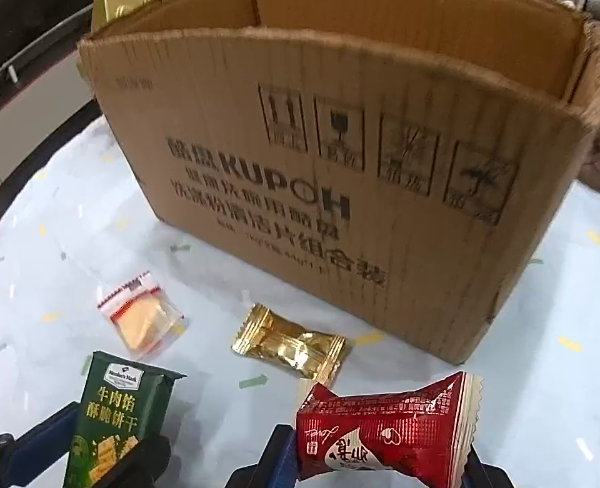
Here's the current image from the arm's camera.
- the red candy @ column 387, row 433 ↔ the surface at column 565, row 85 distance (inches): 8.0
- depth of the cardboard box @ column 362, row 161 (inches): 4.6
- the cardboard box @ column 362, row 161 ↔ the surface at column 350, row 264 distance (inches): 2.3
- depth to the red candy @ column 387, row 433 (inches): 3.5
